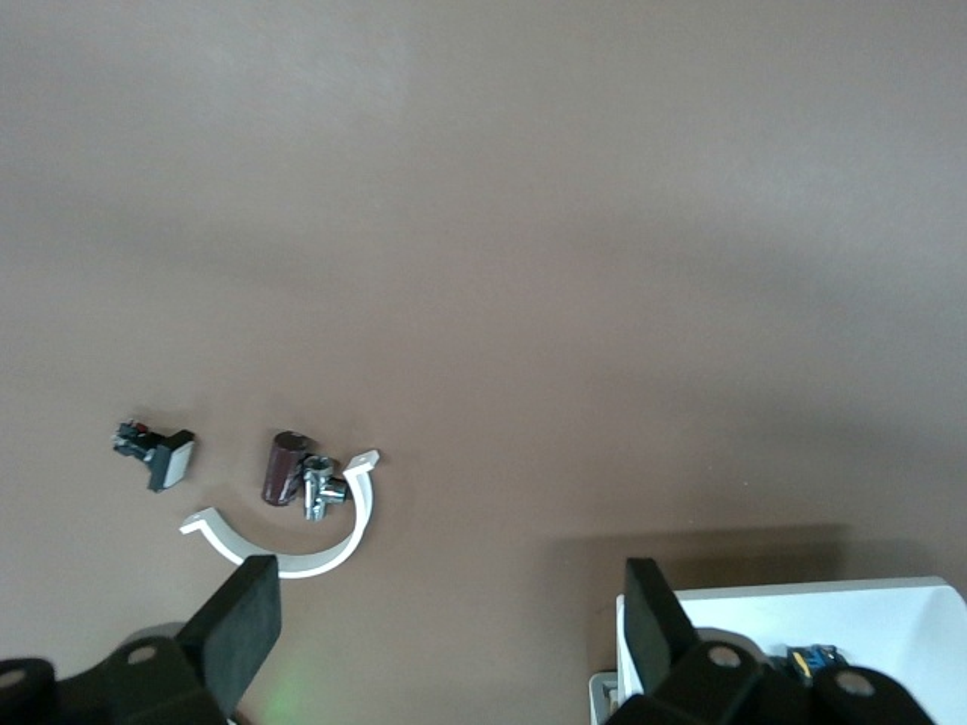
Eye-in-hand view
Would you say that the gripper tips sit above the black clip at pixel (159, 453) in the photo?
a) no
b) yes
a

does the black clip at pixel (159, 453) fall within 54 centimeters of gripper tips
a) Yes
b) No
a

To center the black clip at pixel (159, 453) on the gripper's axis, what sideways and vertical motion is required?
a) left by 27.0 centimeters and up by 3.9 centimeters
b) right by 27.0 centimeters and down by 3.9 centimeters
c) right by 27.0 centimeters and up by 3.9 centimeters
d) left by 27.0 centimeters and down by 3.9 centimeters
d

